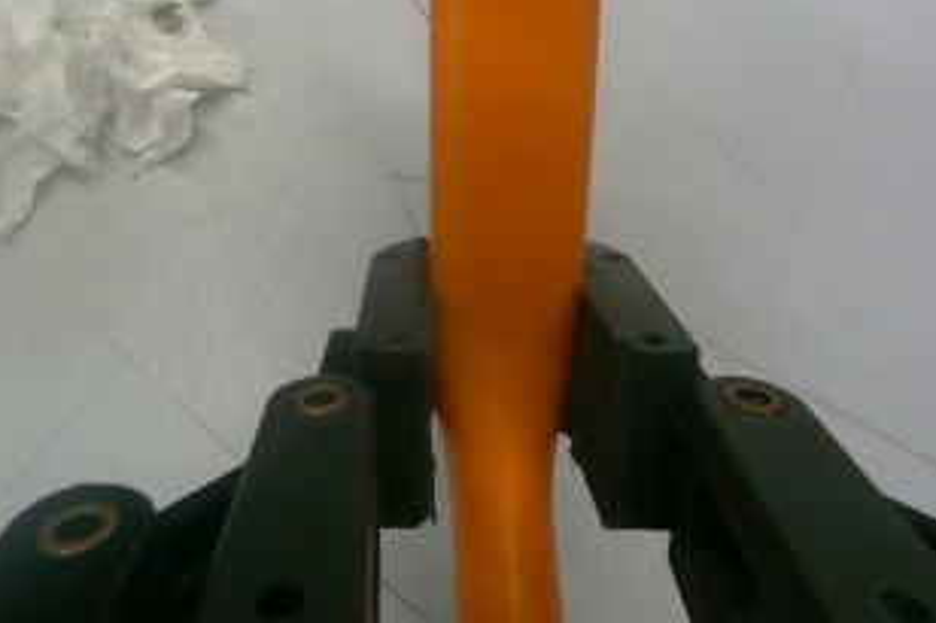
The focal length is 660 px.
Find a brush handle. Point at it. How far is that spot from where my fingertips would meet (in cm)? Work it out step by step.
Where the fingertips would meet: pixel (488, 296), depth ~ 11.2 cm
Brush handle: pixel (509, 150), depth ~ 8.5 cm
Forward = object depth - fingertip depth = 8.5 - 11.2 = -2.7 cm
Right of the fingertips ~ 0.0 cm
Down from the fingertips ~ -2.0 cm
Straight-line distance = sqrt(forward**2 + right**2 + down**2) = sqrt((-2.7)**2 + 0.0**2 + (-2.0)**2) = 3.4 cm
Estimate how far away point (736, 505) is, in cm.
6.0
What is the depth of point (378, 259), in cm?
10.6
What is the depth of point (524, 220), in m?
0.087
